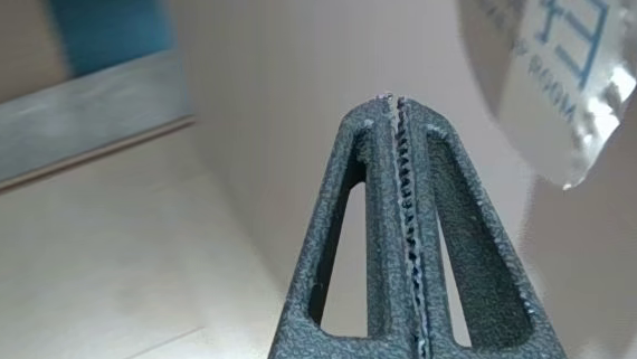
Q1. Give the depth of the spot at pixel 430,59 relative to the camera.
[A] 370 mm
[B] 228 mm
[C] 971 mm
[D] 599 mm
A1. A

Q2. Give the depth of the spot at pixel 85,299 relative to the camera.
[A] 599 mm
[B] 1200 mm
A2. B

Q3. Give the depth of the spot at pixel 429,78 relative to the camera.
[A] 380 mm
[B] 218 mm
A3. A

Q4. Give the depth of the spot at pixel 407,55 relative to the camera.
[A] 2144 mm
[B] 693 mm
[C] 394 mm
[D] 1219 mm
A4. C

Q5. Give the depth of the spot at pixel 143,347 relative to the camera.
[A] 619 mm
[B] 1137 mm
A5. B

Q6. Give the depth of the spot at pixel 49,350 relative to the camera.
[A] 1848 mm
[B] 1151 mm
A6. B

